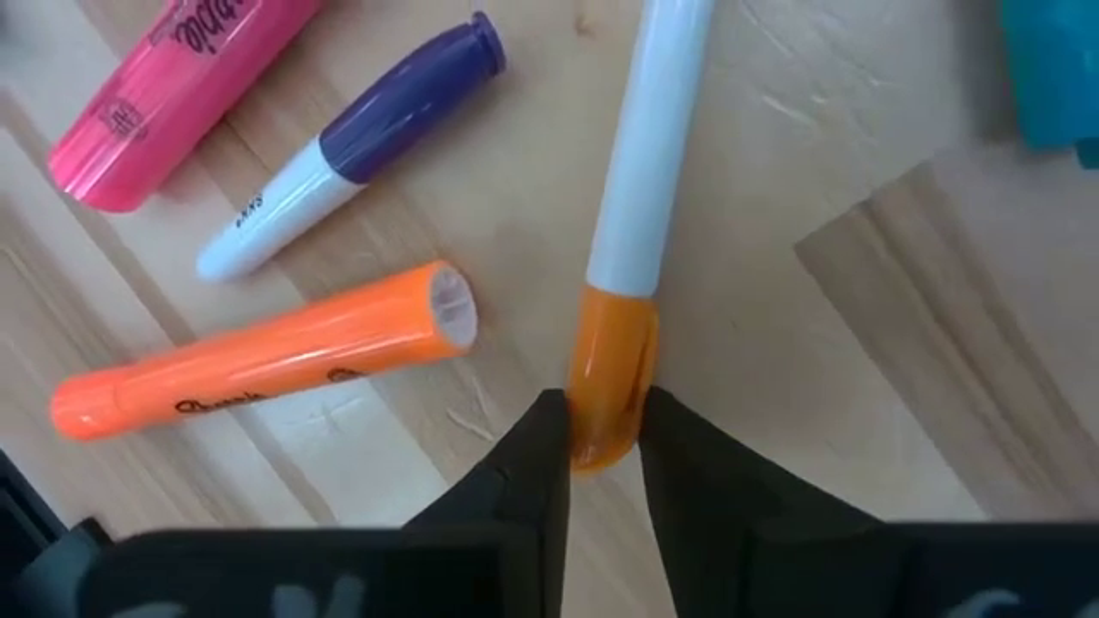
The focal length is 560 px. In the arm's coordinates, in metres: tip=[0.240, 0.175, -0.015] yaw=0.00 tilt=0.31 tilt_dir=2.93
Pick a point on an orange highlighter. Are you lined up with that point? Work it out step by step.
Orange highlighter: pixel (395, 325)
Going straight down, the gripper lands at: (606, 408)
Error right in the image ≈ -0.036 m
Error up in the image ≈ 0.018 m
Image right, in the arm's axes = (cos(yaw), sin(yaw)) = (cos(0.00), sin(0.00)) = (1.000, 0.000)
Image up, in the arm's axes = (-sin(yaw), cos(yaw)) = (0.000, 1.000)
Move = error right × image right + error up × image up = -0.036 × (1.000, 0.000) + 0.018 × (0.000, 1.000) = (-0.036, 0.018) m
Target = tip + move = (0.240, 0.175) + (-0.036, 0.018) = (0.204, 0.193) m
Length of the move = √((-0.036)² + 0.018²) = 0.040 m
Lined up (within 0.02 m)? 0.040 ≥ 0.02, so no
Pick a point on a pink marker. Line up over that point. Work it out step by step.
Pink marker: pixel (212, 43)
Going straight down, the gripper lands at: (606, 408)
Error right in the image ≈ -0.069 m
Error up in the image ≈ 0.067 m
Image right, in the arm's axes = (cos(yaw), sin(yaw)) = (cos(0.00), sin(0.00)) = (1.000, 0.000)
Image up, in the arm's axes = (-sin(yaw), cos(yaw)) = (0.000, 1.000)
Move = error right × image right + error up × image up = -0.069 × (1.000, 0.000) + 0.067 × (0.000, 1.000) = (-0.069, 0.067) m
Target = tip + move = (0.240, 0.175) + (-0.069, 0.067) = (0.171, 0.242) m
Length of the move = √((-0.069)² + 0.067²) = 0.096 m
Lined up already (within 0.02 m)? 0.096 ≥ 0.02, so no
